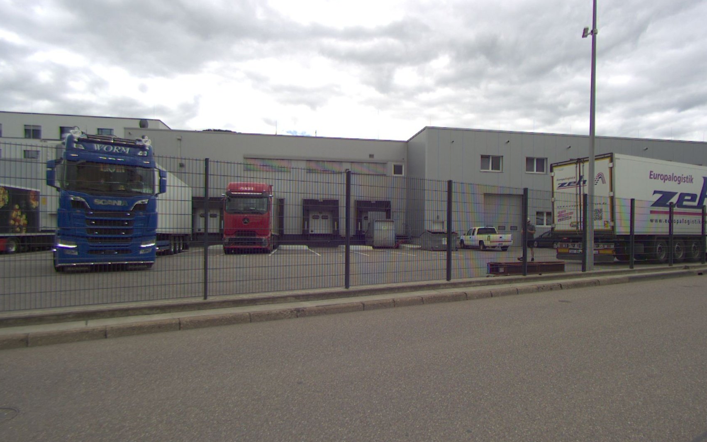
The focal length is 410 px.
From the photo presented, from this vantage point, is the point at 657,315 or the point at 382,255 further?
the point at 382,255

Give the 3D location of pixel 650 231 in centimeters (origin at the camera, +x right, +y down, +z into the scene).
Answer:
(1168, 39, 1592)

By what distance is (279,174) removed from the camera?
127ft

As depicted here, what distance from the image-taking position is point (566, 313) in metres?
6.82

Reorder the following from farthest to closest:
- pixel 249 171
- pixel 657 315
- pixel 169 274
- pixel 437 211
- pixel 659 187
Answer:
pixel 249 171, pixel 437 211, pixel 659 187, pixel 169 274, pixel 657 315

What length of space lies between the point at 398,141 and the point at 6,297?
36.5 m

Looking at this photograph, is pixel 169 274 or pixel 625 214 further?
pixel 625 214

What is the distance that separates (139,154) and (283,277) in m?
6.15

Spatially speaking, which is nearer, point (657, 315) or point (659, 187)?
point (657, 315)

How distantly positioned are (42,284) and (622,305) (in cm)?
1116

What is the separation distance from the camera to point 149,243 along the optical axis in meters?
12.0

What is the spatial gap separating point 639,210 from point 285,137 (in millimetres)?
29930

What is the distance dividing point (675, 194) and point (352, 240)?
26.6m

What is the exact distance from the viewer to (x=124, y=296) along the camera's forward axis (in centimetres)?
681

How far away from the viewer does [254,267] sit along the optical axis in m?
11.8

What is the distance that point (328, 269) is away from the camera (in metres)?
11.6

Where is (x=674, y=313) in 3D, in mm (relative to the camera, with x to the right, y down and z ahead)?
(5528, 1529, 6954)

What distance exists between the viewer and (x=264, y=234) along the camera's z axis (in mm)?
22058

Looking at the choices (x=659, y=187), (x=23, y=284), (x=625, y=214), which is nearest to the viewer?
(x=23, y=284)

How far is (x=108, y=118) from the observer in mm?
64306

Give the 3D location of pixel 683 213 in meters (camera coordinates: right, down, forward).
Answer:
(11.70, -0.27, 14.33)

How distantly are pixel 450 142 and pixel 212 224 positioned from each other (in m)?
22.6

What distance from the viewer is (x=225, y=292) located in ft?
20.9
